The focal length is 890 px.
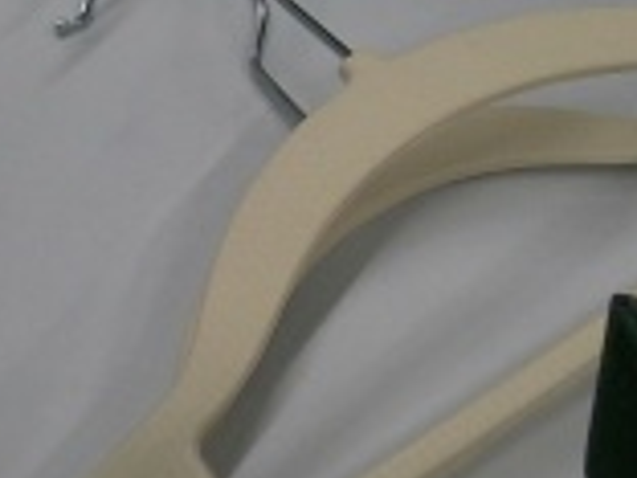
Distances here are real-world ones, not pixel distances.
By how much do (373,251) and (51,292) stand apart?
71 mm

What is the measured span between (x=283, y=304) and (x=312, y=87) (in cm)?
6.1

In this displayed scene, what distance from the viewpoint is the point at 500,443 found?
181mm

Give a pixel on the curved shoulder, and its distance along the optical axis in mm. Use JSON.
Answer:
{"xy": [304, 185], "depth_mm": 185}

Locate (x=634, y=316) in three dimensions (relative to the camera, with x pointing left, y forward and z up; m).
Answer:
(-0.032, 0.098, -0.008)

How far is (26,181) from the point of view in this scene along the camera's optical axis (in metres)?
0.197

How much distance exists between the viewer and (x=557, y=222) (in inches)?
8.31

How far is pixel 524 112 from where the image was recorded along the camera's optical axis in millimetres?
219

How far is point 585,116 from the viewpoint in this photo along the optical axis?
0.222 metres

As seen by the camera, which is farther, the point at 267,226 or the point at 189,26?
the point at 189,26

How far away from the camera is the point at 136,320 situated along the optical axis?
0.600 feet

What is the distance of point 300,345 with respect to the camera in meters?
0.185

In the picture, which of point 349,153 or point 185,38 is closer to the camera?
point 349,153

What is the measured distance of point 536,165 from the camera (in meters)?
0.217

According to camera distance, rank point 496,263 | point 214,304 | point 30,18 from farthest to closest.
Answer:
point 30,18 → point 496,263 → point 214,304

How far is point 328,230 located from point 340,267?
1.4cm

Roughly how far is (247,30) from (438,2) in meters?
0.051

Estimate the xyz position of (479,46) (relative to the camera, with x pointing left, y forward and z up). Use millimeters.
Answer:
(-32, 195, 39)
